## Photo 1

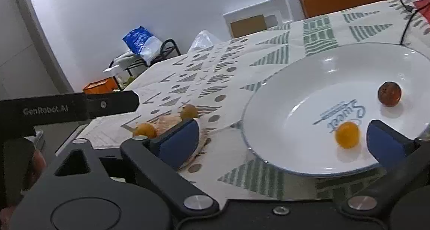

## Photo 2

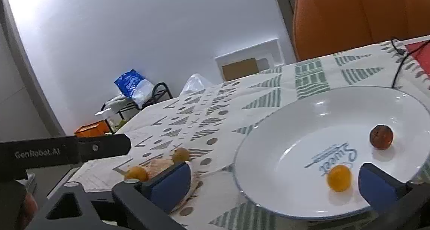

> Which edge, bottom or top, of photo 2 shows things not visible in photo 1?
Top
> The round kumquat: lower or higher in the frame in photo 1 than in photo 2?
Higher
